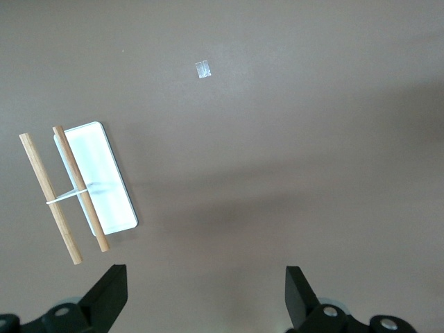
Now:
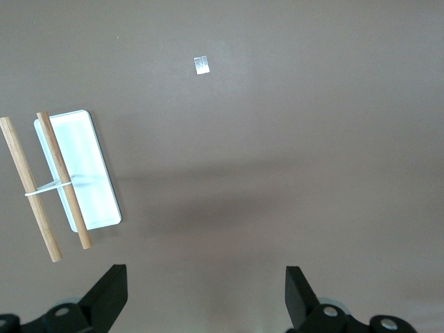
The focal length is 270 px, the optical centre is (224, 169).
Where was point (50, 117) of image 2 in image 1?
[67, 130]
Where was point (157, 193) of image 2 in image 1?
[169, 196]
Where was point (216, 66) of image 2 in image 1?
[217, 69]
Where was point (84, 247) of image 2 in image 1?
[103, 250]
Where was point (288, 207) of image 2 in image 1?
[300, 204]
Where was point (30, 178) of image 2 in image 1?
[49, 187]
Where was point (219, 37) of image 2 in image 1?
[218, 40]
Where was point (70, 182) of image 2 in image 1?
[86, 189]
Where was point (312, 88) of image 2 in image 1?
[315, 82]
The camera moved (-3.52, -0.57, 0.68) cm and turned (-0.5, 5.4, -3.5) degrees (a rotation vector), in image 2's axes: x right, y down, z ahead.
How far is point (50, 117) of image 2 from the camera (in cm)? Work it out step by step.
Same point in image 1: (67, 130)
Lens distortion: small
Corrected for the turn = (67, 130) rotated by (0.5, -5.4, 3.5) degrees = (34, 114)
Disparity in x = 34 - 50 = -16 px
Pixels from centre = 34 - 224 = -190 px
Depth = (focal length * move right - pixels from centre * move ahead) / disparity = (270 * (-3.52) - (-190) * 0.68) / (-16) = (-950.4 - (-129.2)) / (-16) = -821.2 / (-16) = 51.3 cm
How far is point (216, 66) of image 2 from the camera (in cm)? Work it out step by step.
Same point in image 1: (217, 69)
Lens distortion: small
Corrected for the turn = (217, 69) rotated by (0.5, -5.4, 3.5) degrees = (198, 65)
Disparity in x = 198 - 216 = -18 px
Pixels from centre = 198 - 224 = -26 px
Depth = (focal length * move right - pixels from centre * move ahead) / disparity = (270 * (-3.52) - (-26) * 0.68) / (-18) = (-950.4 - (-17.68)) / (-18) = -932.72 / (-18) = 51.8 cm
